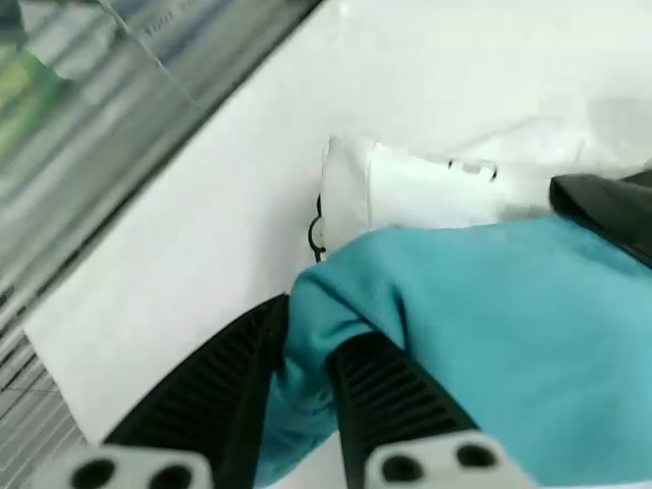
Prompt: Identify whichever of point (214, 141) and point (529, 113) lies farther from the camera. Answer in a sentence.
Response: Comparing point (214, 141) with point (529, 113), the object at greater depth is point (214, 141).

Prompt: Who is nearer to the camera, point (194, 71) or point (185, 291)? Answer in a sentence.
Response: Between point (194, 71) and point (185, 291), the one that comes first in depth is point (185, 291).

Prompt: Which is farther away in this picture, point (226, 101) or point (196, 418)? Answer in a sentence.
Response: When point (226, 101) and point (196, 418) are compared by camera distance, the farther is point (226, 101).

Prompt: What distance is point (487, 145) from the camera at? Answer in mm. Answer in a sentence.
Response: Point (487, 145) is at a depth of 305 millimeters.

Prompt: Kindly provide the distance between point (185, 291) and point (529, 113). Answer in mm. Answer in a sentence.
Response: Point (185, 291) and point (529, 113) are 271 millimeters apart.

